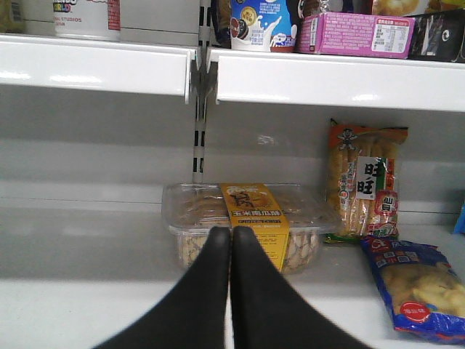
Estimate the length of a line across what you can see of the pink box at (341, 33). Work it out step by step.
Physical span ≈ 9.8 cm
Edges: (301, 31), (410, 37)
Apparent span = √((410 - 301)² + (37 - 31)²) = 109 px
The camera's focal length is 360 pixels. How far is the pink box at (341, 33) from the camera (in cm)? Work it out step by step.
Distance from the camera = focal length · physical span / apparent span = 360 · 9.8 / 109 = 32.4 cm
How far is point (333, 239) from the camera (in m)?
0.591
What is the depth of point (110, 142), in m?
0.620
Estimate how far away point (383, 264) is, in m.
0.499
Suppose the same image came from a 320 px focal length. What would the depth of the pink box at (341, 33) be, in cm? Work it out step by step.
Distance from the camera = focal length · physical span / apparent span = 320 · 9.8 / 109 = 28.8 cm
